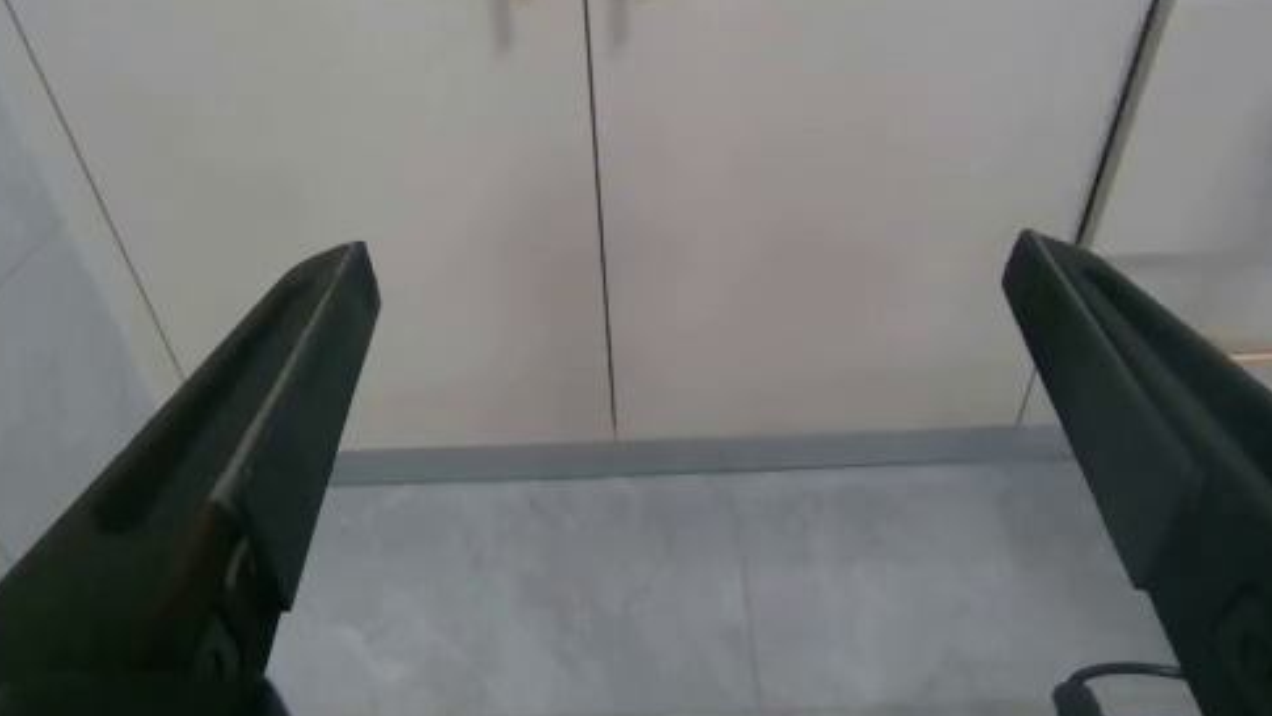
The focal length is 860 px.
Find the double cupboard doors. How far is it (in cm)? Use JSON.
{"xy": [583, 137], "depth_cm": 63.4}
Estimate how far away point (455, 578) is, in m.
0.876
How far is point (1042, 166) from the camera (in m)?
0.669
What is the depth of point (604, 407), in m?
0.821
